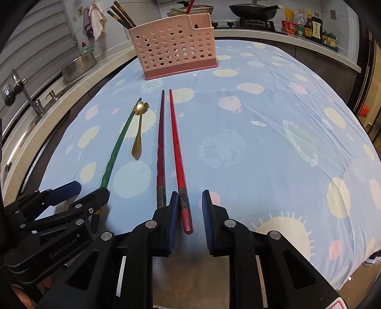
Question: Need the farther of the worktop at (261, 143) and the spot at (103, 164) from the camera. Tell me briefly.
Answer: I'd go with the spot at (103, 164).

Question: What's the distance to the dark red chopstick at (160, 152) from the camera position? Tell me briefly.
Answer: Roughly 0.165 meters from the viewpoint.

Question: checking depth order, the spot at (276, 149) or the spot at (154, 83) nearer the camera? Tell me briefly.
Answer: Closer: the spot at (276, 149)

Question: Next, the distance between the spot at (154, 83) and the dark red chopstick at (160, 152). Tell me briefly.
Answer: They're about 0.202 meters apart.

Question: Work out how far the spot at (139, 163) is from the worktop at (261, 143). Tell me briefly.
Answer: I get 0.140 meters.

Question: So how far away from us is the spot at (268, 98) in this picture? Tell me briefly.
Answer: It's 0.197 meters away.

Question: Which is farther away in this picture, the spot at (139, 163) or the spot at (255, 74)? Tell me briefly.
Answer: The spot at (255, 74) is more distant.

